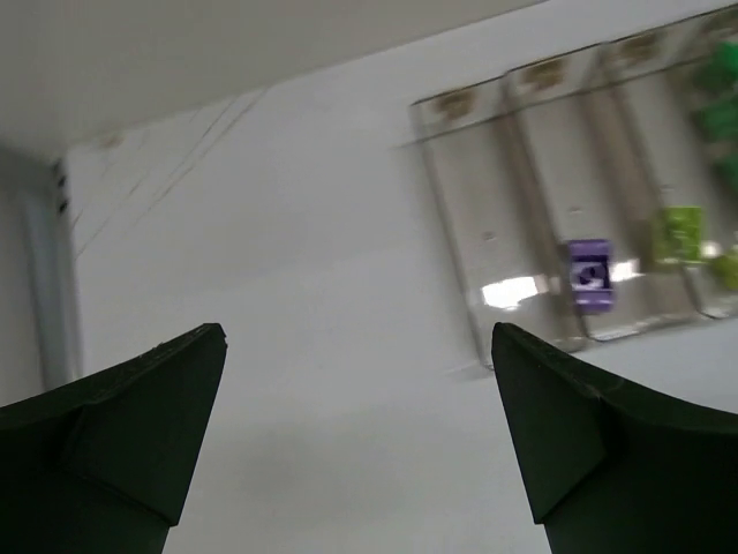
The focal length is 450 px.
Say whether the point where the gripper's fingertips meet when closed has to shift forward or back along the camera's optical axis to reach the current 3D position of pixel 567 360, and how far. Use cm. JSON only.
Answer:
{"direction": "back", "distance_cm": 4.4}

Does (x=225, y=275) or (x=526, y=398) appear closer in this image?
(x=526, y=398)

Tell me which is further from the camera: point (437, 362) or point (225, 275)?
point (225, 275)

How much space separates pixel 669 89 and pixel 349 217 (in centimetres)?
31.2

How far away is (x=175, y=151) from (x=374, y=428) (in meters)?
0.351

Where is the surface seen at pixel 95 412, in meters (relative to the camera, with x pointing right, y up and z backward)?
(-0.052, -0.024, -0.083)

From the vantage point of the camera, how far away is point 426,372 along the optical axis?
0.404m

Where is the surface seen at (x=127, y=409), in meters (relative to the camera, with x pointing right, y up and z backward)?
(-0.051, -0.026, -0.094)

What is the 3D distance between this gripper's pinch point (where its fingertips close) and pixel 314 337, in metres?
0.282

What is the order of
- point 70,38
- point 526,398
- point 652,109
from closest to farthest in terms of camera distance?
1. point 526,398
2. point 70,38
3. point 652,109

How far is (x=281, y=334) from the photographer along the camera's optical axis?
43.1 cm

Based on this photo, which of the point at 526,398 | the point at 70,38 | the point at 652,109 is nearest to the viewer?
the point at 526,398

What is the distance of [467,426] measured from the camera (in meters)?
0.391

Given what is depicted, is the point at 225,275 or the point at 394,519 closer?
the point at 394,519

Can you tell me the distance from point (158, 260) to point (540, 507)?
0.448 meters

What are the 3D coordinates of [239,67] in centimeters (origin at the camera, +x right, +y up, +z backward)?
(-12.9, 21.0, -43.5)

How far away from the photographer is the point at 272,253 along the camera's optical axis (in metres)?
0.444

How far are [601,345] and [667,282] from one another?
7.8cm

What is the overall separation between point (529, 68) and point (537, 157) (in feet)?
0.255

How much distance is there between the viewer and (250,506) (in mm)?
412

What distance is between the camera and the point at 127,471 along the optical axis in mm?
94

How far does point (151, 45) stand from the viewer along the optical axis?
0.383 meters

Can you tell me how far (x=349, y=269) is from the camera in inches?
16.89

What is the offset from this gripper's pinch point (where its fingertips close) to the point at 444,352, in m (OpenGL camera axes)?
(0.070, -0.045, -0.254)

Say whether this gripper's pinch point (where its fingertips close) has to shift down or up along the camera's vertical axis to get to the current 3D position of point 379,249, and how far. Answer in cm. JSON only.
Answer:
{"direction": "up", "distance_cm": 4.8}

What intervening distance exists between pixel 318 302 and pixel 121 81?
0.278 m

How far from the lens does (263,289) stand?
441mm
